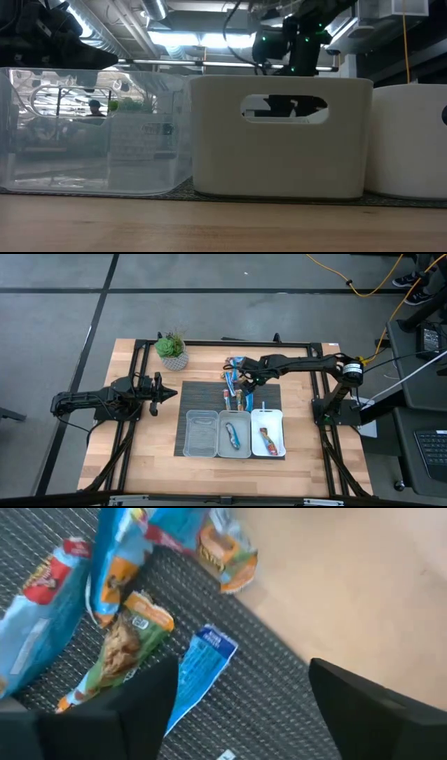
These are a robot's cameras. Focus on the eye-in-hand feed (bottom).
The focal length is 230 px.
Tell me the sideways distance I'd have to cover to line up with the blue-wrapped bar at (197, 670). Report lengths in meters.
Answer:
Something like 0.029 m to the left.
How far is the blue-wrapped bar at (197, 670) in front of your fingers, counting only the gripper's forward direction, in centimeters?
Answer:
4.0 cm or so.
